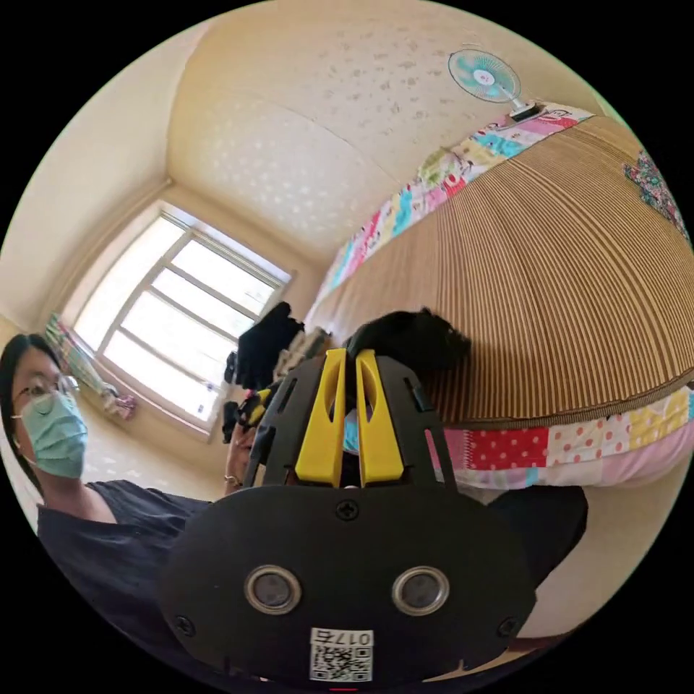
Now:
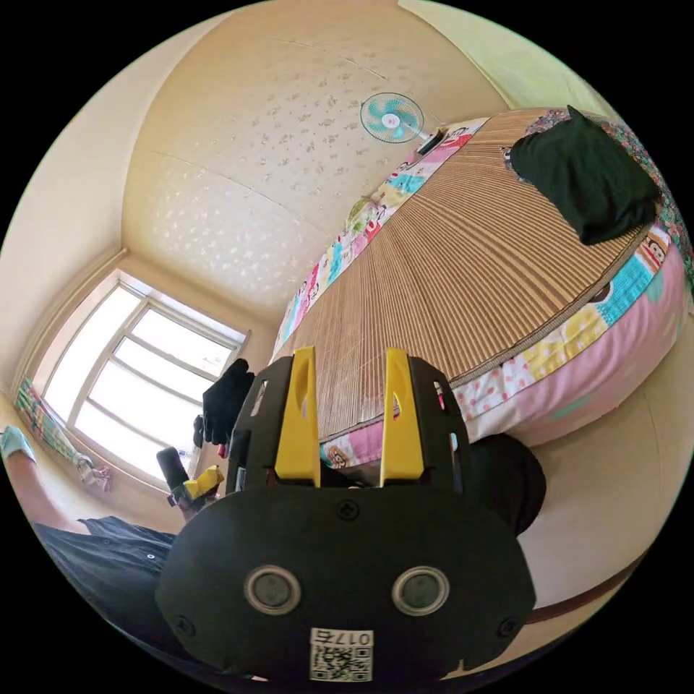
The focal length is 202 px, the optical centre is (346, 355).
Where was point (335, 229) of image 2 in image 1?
[406, 176]
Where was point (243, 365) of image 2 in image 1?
[285, 309]
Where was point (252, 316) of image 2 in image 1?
[300, 256]
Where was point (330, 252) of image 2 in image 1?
[397, 200]
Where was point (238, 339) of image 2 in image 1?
[282, 278]
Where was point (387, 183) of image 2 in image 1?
[471, 139]
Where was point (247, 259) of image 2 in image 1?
[302, 196]
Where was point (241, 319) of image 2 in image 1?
[288, 258]
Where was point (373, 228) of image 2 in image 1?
[455, 183]
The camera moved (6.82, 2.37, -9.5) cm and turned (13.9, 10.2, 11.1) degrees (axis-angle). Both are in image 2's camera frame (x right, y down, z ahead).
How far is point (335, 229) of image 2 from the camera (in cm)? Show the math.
In image 1: (406, 176)
Lens distortion: too large to triangulate
Depth ≈ 161.1 cm
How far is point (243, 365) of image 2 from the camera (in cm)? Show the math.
In image 1: (285, 309)
Lens distortion: too large to triangulate
Depth ≈ 102.3 cm
